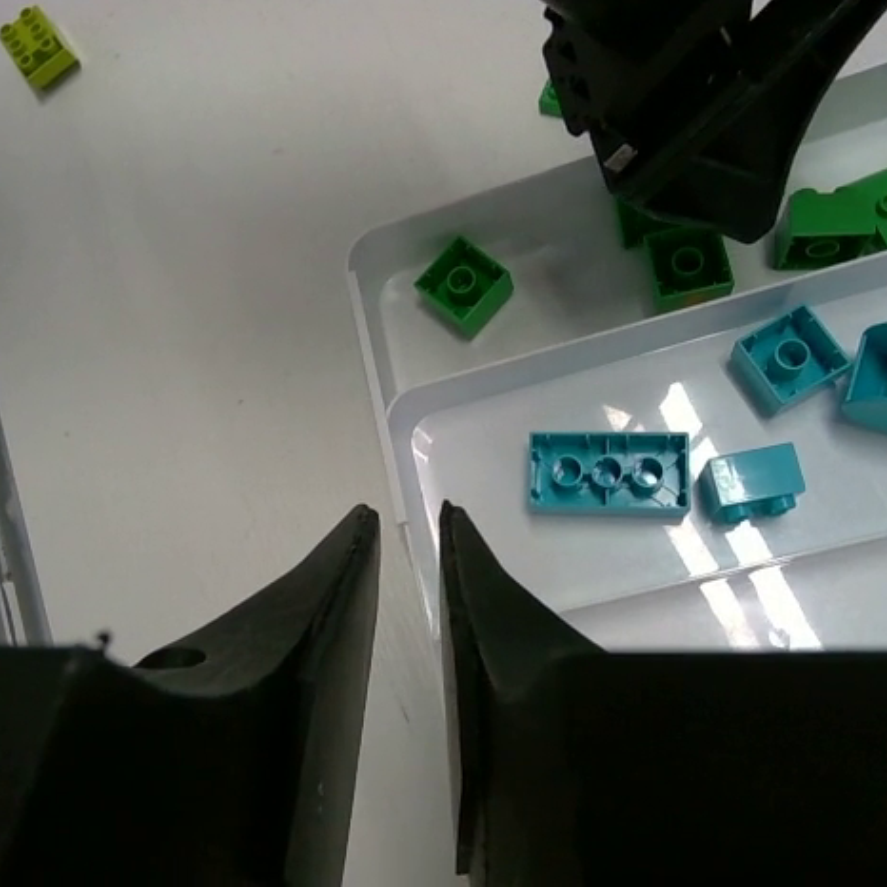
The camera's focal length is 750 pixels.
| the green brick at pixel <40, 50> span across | 3 centimetres |
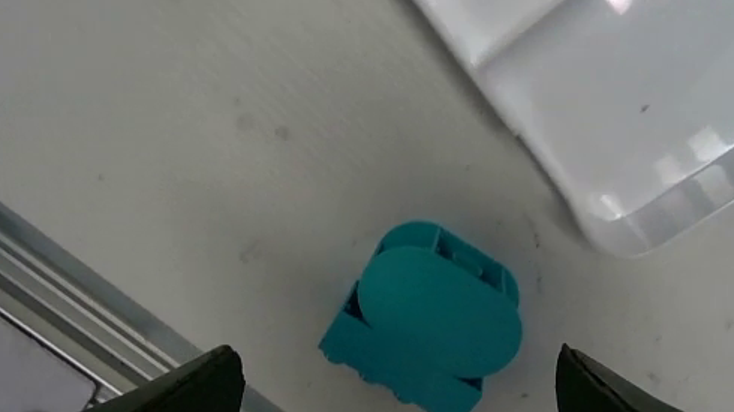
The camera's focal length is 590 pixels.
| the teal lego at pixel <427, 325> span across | 6 centimetres |
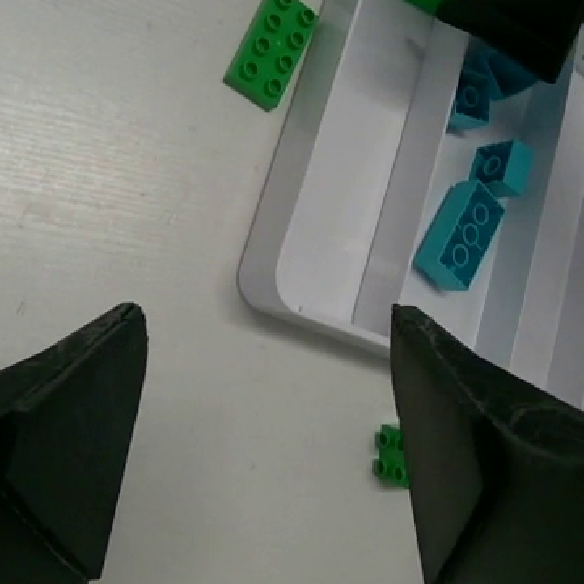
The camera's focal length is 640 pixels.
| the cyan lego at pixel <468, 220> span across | 4 centimetres |
